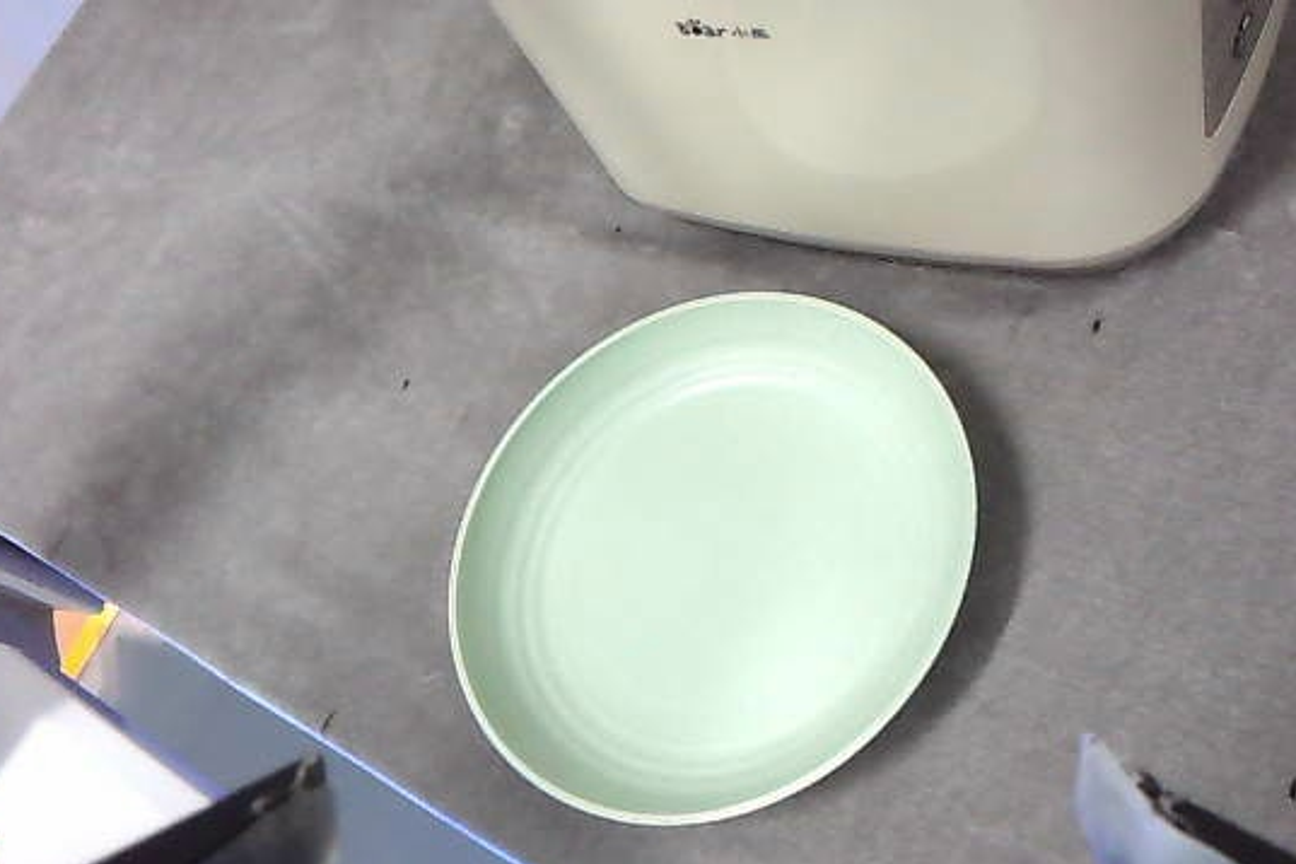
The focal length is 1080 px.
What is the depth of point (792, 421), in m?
0.400
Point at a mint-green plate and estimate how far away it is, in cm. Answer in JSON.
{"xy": [720, 551], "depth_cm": 39.2}
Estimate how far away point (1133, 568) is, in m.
0.338
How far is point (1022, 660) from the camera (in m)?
0.341
